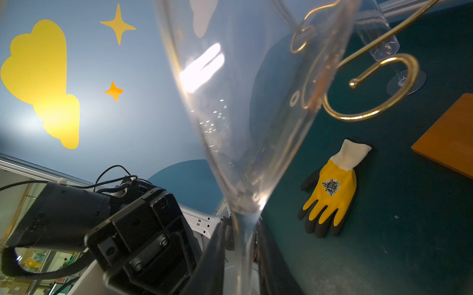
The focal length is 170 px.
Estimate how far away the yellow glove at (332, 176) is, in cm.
40.7
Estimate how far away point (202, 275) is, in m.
0.060
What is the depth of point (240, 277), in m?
0.082
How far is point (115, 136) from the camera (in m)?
0.649
